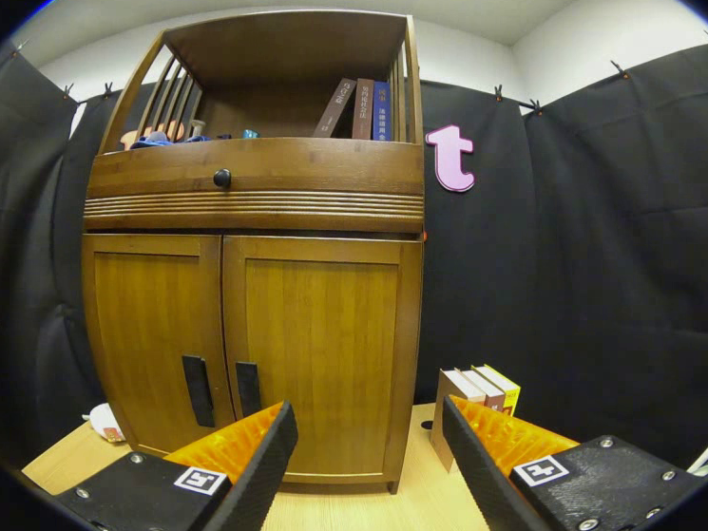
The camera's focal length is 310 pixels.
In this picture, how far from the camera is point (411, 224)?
424 millimeters

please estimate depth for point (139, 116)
836 millimeters

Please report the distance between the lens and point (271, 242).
407 millimeters

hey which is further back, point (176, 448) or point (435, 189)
point (435, 189)

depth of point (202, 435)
405 millimeters

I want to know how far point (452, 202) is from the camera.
1052 millimeters

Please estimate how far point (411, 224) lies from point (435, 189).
704 millimeters

